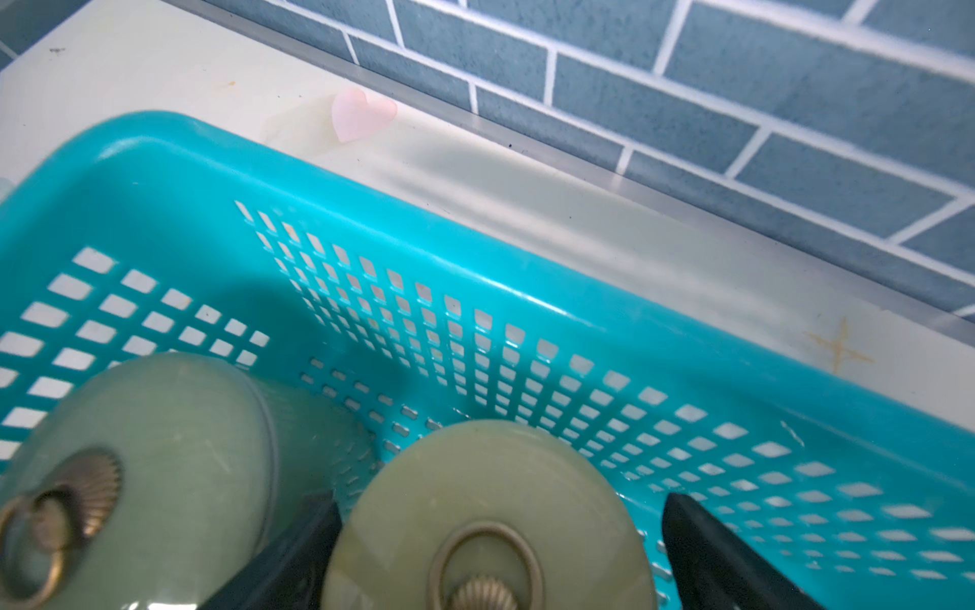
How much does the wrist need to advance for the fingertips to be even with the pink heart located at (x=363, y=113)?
25.0 centimetres
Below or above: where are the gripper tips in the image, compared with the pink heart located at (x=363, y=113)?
below
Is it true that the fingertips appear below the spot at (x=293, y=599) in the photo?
no
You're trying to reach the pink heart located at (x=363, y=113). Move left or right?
left
